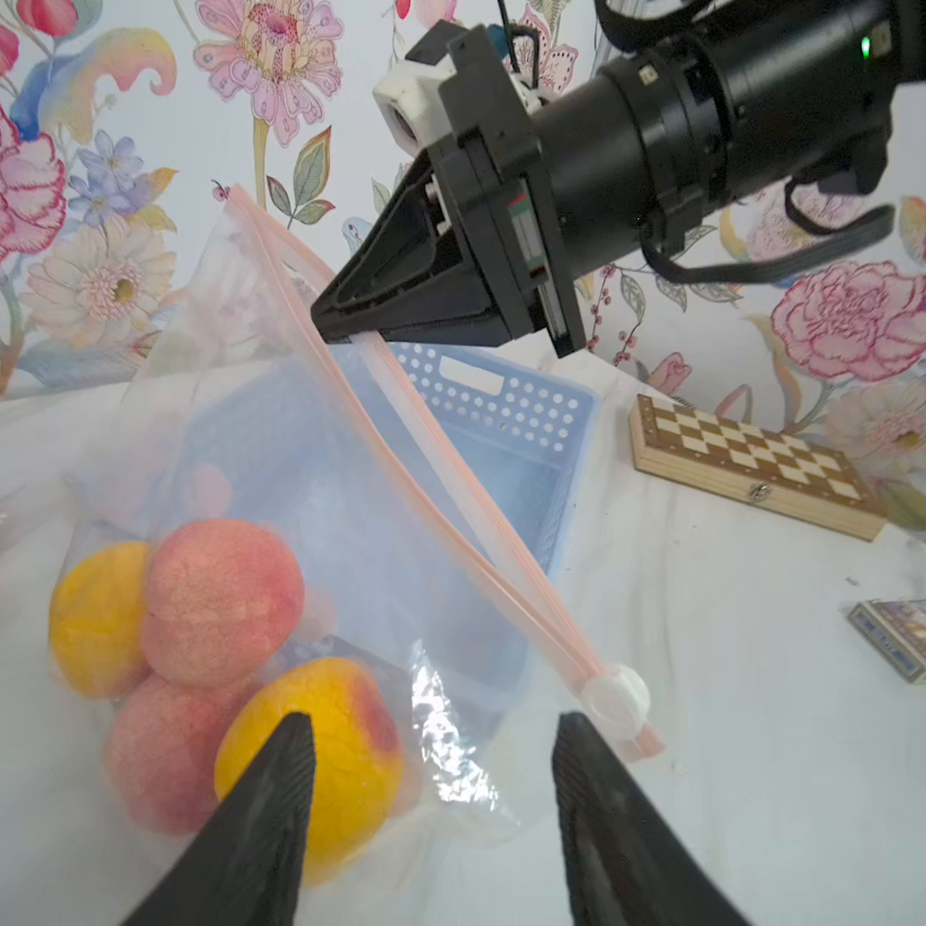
Question: Where along the depth axis is the peach at (222, 593), counting from the camera in cm? No need to be exact. Answer in a sentence.
Answer: Its depth is about 19 centimeters.

Question: From the jaws, how far left or right is the peach at (222, 593) in cm? No need to be exact. Tell me briefly.
Answer: Should be 8 centimeters left.

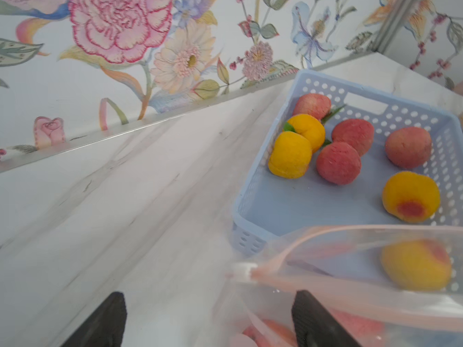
Question: Where along the depth axis is the peach at (408, 148), counting from the camera in cm? No need to be exact. Answer in a sentence.
Answer: Its depth is about 36 centimeters.

Question: From the jaws, how far left or right is the peach at (408, 148) in cm? No need to be exact. Tell me briefly.
Answer: Should be 31 centimeters right.

